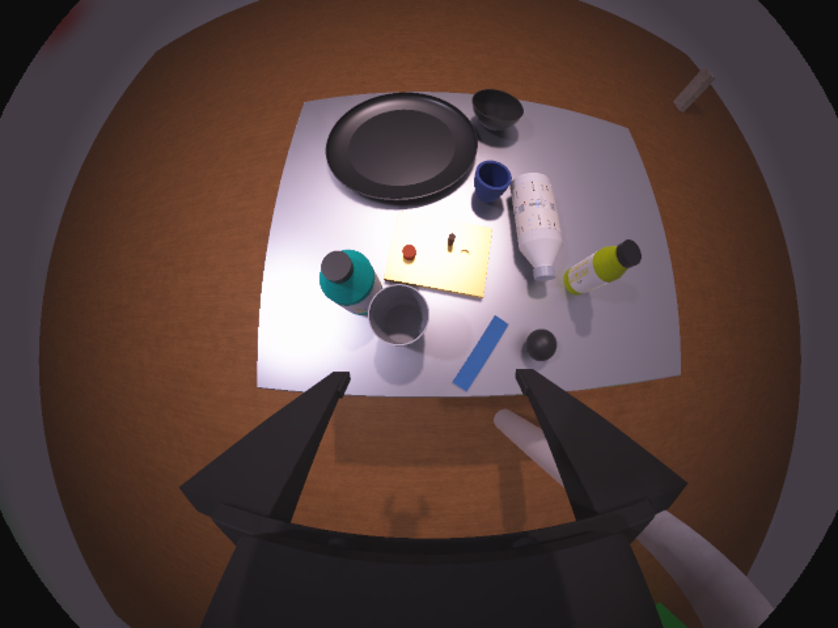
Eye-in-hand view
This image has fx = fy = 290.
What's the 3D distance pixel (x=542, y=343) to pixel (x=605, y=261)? 12.7 cm
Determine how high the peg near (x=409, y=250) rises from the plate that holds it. 1.4 cm
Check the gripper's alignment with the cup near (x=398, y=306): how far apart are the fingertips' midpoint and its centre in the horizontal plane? 5.6 cm
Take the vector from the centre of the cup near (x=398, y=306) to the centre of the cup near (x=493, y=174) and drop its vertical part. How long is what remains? 23.4 cm
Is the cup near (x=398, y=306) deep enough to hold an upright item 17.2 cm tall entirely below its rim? no
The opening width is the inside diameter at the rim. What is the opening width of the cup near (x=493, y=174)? 4.3 cm
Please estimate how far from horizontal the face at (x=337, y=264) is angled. 0 deg
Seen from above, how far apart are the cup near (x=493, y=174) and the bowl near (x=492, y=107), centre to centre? 16.4 cm
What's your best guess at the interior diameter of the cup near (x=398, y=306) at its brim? 6.0 cm
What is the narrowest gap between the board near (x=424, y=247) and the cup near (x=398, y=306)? 2.6 cm
